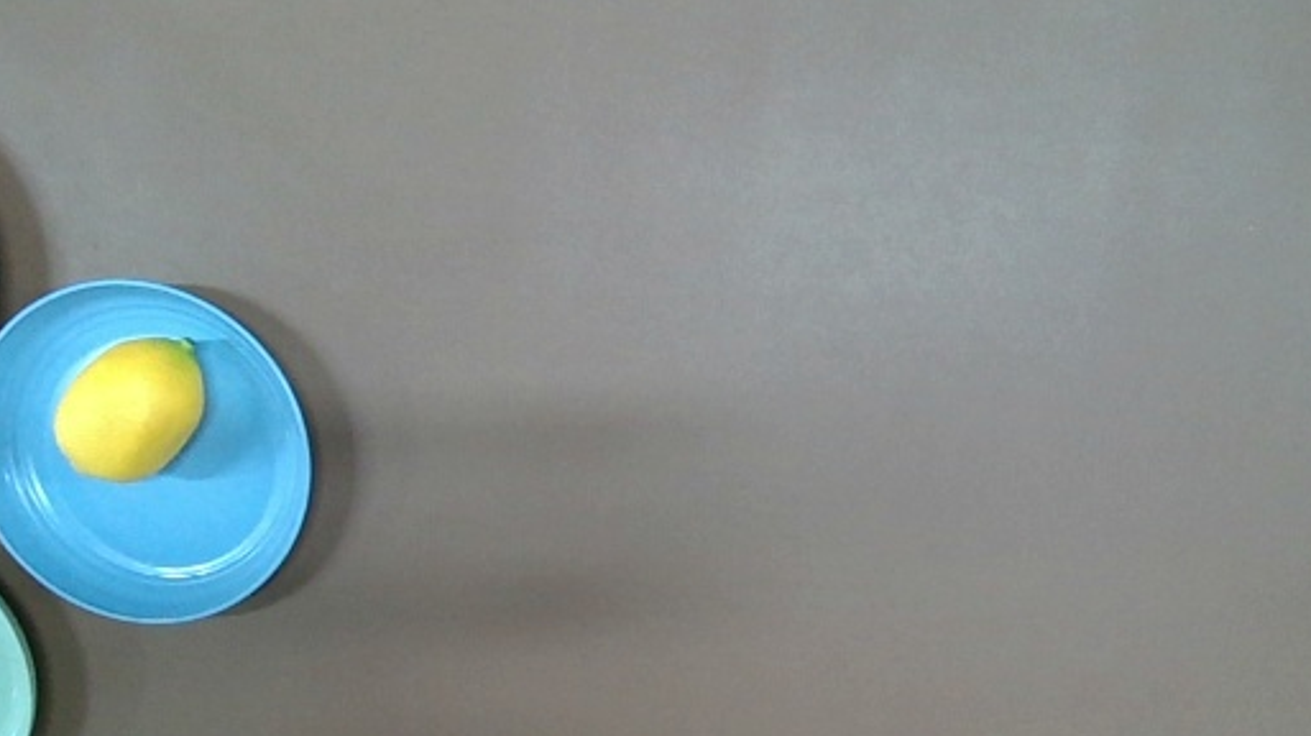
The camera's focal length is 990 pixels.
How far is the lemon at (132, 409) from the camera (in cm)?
52.1
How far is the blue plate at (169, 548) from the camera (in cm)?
55.4
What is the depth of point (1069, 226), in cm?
55.3
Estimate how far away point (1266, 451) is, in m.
0.576
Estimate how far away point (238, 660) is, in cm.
61.7
